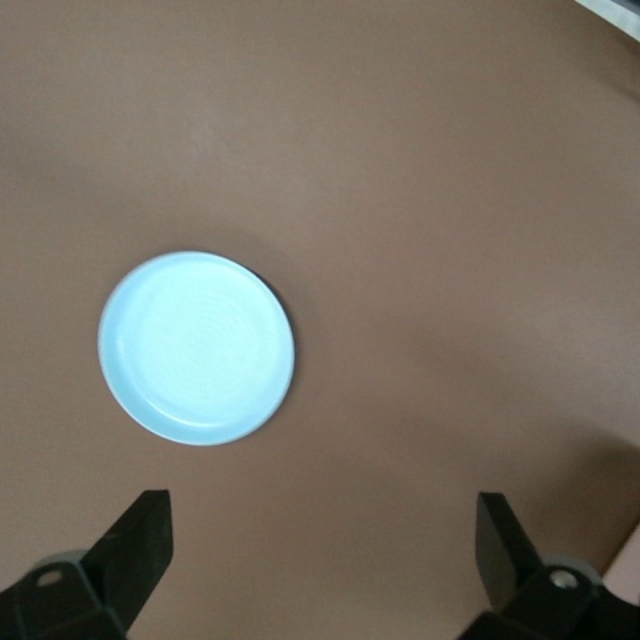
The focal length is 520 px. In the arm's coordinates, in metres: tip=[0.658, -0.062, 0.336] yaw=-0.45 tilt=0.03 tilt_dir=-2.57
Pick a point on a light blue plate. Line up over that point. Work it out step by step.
Light blue plate: pixel (196, 350)
Spot straight below the gripper: (351, 350)
Gap right in the picture ~ -0.150 m
Gap up in the picture ~ 0.003 m
Picture right, in the arm's axes = (cos(yaw), sin(yaw)) = (cos(-0.45), sin(-0.45)) = (0.900, -0.435)
Picture up, in the arm's axes = (-sin(yaw), cos(yaw)) = (0.435, 0.900)
Move = gap right * picture right + gap up * picture up = -0.150 * (0.900, -0.435) + 0.003 * (0.435, 0.900) = (-0.134, 0.068) m
New position = tip + move = (0.658, -0.062) + (-0.134, 0.068) = (0.524, 0.006) m
Length of the move = sqrt((-0.134)**2 + 0.068**2) = 0.150 m
Already lined up (within 0.02 m)? 0.150 >= 0.02, so no
